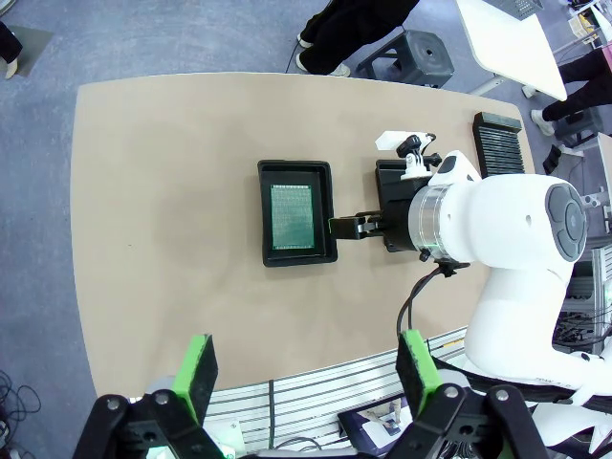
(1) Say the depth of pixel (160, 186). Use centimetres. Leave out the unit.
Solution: 57.1
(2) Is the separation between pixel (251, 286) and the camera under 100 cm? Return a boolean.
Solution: True
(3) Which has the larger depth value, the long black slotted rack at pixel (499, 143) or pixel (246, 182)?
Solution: long black slotted rack at pixel (499, 143)
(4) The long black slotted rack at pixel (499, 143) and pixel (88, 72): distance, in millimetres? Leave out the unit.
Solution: 1708
